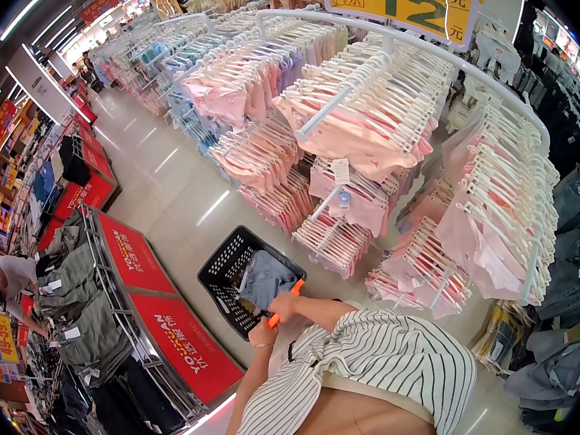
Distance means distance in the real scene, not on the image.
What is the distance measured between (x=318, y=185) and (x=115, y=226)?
1.53 m

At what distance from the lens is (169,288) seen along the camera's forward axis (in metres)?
1.32

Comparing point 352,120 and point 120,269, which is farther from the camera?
point 120,269

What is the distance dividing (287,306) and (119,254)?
115.7cm

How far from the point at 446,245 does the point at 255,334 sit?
0.55 metres

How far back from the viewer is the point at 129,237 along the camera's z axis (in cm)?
139.2

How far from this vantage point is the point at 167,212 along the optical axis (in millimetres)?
1959

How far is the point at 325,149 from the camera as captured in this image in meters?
0.48

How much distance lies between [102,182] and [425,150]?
2.77 meters

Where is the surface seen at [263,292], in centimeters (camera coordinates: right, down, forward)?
(-14.4, 40.4, 114.3)

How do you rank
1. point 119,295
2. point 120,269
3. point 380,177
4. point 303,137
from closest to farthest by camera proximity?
point 380,177 → point 303,137 → point 119,295 → point 120,269

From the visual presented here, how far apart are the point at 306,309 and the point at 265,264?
732 millimetres

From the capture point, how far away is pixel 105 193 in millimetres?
1836

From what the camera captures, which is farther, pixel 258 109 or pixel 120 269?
pixel 120 269

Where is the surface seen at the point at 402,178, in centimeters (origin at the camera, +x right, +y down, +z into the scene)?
(38.7, -13.5, 68.5)

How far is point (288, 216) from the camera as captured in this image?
1108mm

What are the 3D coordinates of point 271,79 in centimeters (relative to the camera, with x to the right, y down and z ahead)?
(-4.6, -35.8, 49.8)

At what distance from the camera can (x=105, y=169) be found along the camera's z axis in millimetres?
1954

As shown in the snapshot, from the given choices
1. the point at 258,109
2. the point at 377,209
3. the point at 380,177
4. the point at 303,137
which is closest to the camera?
the point at 380,177

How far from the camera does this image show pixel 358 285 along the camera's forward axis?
142.1cm

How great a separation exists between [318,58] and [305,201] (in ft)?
2.38

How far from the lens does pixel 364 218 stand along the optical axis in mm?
763

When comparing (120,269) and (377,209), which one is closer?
(377,209)
